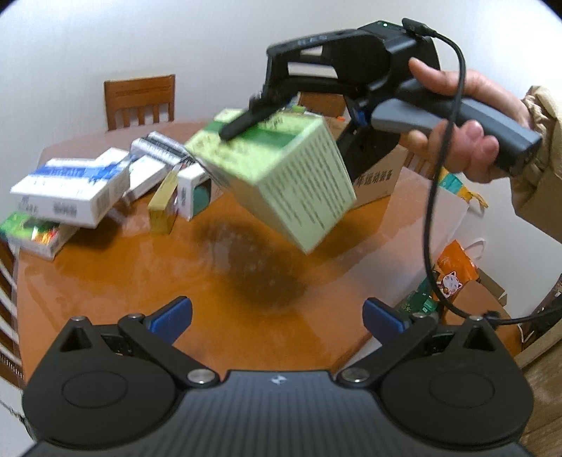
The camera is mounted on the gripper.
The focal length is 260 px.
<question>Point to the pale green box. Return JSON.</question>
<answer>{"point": [281, 176]}</answer>
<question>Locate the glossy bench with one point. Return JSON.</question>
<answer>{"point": [141, 274]}</answer>
